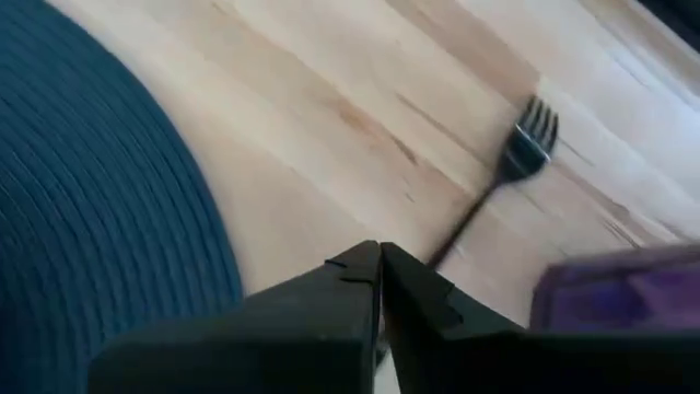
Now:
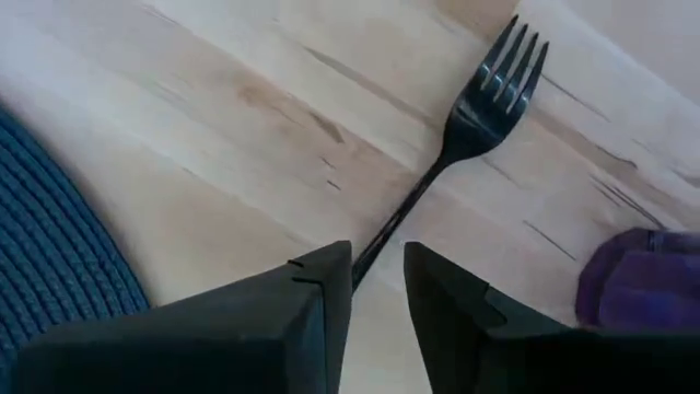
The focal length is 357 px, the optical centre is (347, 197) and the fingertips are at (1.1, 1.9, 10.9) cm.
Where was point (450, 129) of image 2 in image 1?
[499, 167]
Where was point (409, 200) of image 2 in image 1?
[469, 216]
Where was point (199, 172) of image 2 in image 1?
[301, 171]
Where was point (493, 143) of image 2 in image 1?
[526, 175]
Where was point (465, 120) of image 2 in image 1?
[508, 161]
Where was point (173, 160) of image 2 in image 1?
[280, 159]
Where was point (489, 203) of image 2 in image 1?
[526, 226]
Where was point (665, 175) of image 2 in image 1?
[650, 220]
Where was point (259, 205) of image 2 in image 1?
[348, 205]
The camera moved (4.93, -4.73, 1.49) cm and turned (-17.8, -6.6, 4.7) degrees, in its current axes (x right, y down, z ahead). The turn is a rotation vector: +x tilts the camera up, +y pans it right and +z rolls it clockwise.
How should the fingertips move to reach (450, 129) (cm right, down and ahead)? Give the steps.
Same point in image 1: (499, 167)
Lens distortion: small
Corrected for the turn = (499, 167) rotated by (17.8, 6.6, -4.7) degrees = (559, 26)
Shift in x = 559 − 450 = 109 px
Pixels from centre = 559 − 347 = 212 px
Depth = (focal length × move right − pixels from centre × move ahead) / shift = (357 × 4.93 − 212 × 1.49) / 109 = (1760.01 − 315.88) / 109 = 1444.13 / 109 = 13.2 cm
Right of the camera = (x − centre x) × depth / focal length = (450 − 347) × 13.2 / 357 = 3.8 cm
Down from the camera = (y − centre y) × depth / focal length = (129 − 197) × 13.2 / 357 = -2.5 cm
From the fingertips = (right, down, depth) − fingertips = (3.8, -2.5, 13.2) − (1.1, 1.9, 10.9) = (2.7, -4.4, 2.3) cm
Would the fingertips close on that exact spot? no
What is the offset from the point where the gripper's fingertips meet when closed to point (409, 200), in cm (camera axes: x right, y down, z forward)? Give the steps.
Same point in image 1: (469, 216)
Lens distortion: small
Corrected for the turn = (469, 216) rotated by (17.8, 6.6, -4.7) degrees = (520, 88)
Shift in y = 88 − 200 = -112 px
Pixels from centre = 88 − 197 = -109 px
Depth = (focal length × move down − pixels from centre × move ahead) / shift = (357 × (-4.73) − (-109) × 1.49) / (-112) = (-1688.61 − (-162.41)) / (-112) = -1526.2 / (-112) = 13.6 cm
Right of the camera = (x − centre x) × depth / focal length = (409 − 347) × 13.6 / 357 = 2.4 cm
Down from the camera = (y − centre y) × depth / focal length = (200 − 197) × 13.6 / 357 = 0.1 cm
From the fingertips = (right, down, depth) − fingertips = (2.4, 0.1, 13.6) − (1.1, 1.9, 10.9) = (1.3, -1.8, 2.7) cm
Would the fingertips close on that exact spot? no
